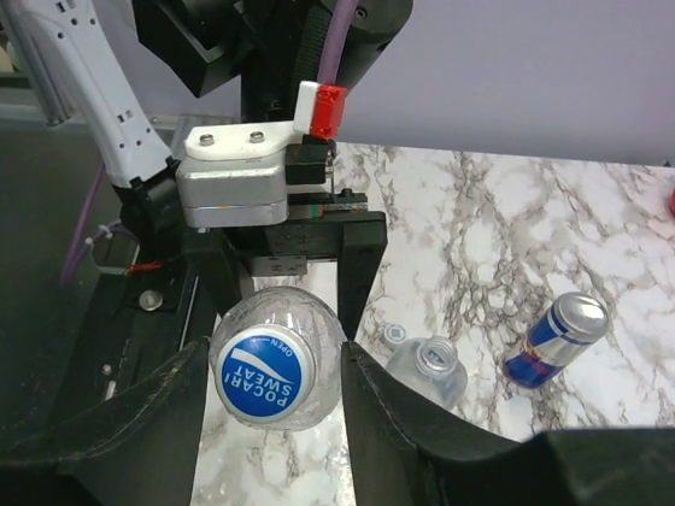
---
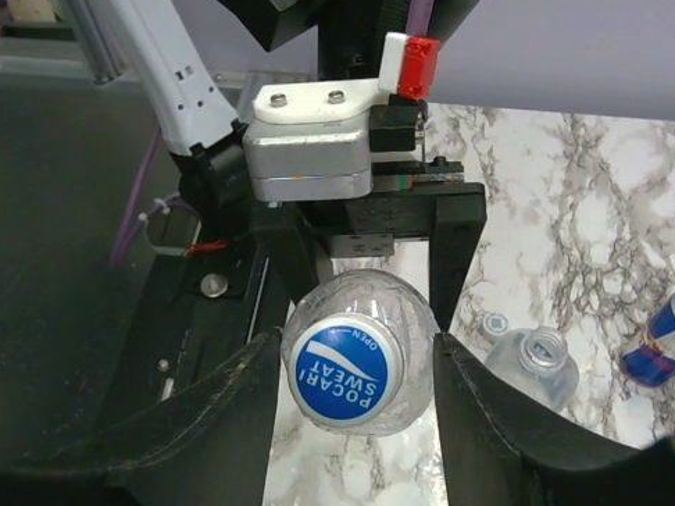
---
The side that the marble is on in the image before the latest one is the right.
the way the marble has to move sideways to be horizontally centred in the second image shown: left.
